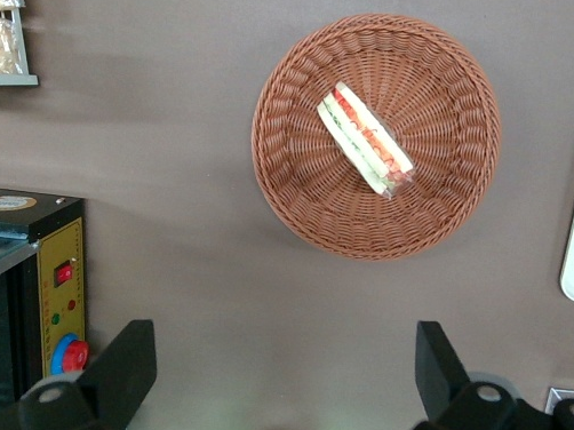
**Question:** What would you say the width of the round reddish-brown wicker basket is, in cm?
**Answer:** About 28.8 cm, judging by the image.

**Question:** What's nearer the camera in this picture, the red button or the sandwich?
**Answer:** The closer one is the sandwich.

